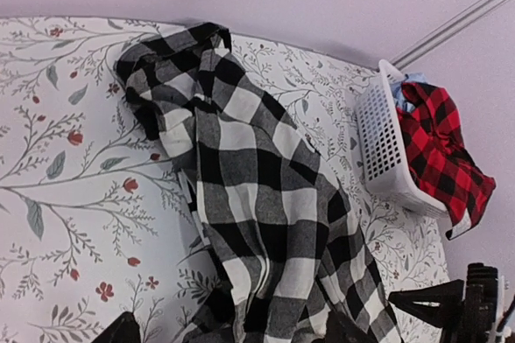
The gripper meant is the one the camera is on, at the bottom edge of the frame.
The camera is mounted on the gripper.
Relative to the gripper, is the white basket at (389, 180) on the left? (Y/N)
N
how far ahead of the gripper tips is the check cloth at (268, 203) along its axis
196mm
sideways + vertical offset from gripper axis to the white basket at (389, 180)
right: 240mm, then down: 96mm
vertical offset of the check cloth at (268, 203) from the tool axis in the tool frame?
down: 65mm
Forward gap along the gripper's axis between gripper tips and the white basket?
311mm
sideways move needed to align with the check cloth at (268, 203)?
right: 36mm
